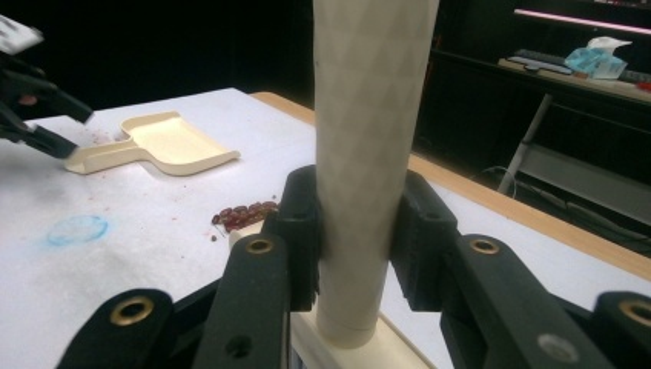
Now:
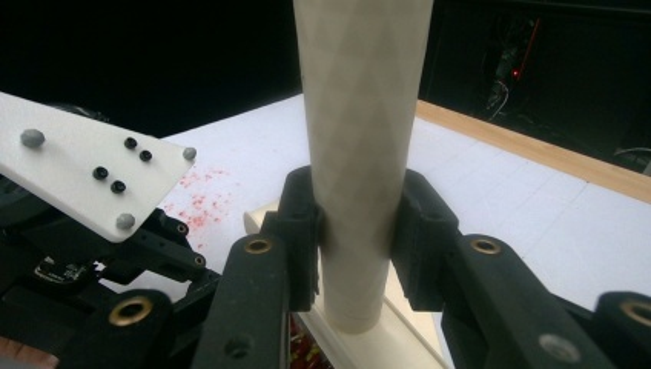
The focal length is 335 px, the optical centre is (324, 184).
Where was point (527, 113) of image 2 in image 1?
[426, 135]
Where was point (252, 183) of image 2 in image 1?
[151, 145]
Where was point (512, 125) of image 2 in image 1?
[414, 145]
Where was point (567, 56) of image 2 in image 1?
[453, 91]
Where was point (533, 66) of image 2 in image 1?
[430, 97]
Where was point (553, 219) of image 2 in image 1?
hidden
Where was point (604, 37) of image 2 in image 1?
[476, 79]
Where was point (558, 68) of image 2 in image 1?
[447, 100]
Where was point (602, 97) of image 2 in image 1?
[476, 126]
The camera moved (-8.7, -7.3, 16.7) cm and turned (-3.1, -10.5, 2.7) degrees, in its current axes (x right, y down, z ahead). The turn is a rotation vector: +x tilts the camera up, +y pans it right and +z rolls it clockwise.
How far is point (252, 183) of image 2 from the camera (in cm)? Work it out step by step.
In image 1: (151, 145)
Lens distortion: small
Corrected for the turn = (151, 145) rotated by (3.1, 10.5, -2.7) degrees = (220, 136)
Parallax in y = 136 − 183 = -47 px
Pixels from centre = 136 − 184 = -48 px
Depth = (focal length × move down − pixels from centre × move ahead) ÷ parallax = (335 × (-7.3) − (-48) × 16.7) ÷ (-47) = (-2445.5 − (-801.6)) ÷ (-47) = -1643.9 ÷ (-47) = 35.0 cm
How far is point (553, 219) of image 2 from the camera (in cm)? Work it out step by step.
In image 1: hidden, so can't triangulate
Estimated depth ≈ 29.6 cm
